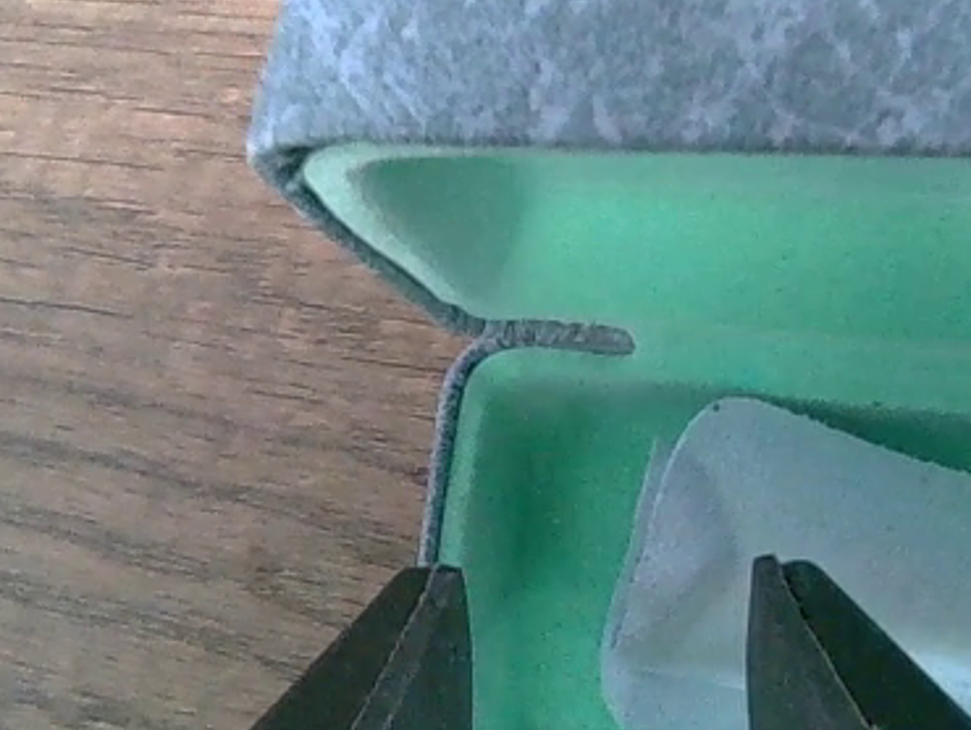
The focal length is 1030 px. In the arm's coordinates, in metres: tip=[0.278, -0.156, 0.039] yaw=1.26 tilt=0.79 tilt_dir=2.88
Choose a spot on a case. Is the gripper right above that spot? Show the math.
Case: pixel (502, 82)
Where the gripper would land: (618, 626)
Gap right in the image ≈ -0.002 m
Gap up in the image ≈ 0.027 m
Image right, in the arm's axes = (cos(yaw), sin(yaw)) = (cos(1.26), sin(1.26)) = (0.306, 0.952)
Image up, in the arm's axes = (-sin(yaw), cos(yaw)) = (-0.952, 0.306)
Move = gap right * image right + gap up * image up = -0.002 * (0.306, 0.952) + 0.027 * (-0.952, 0.306) = (-0.026, 0.006) m
Goal = tip + move = (0.278, -0.156) + (-0.026, 0.006) = (0.252, -0.150) m
Distance to move = sqrt((-0.026)^2 + 0.006^2) = 0.027 m
Lined up (within 0.02 m)? 0.027 >= 0.02, so no
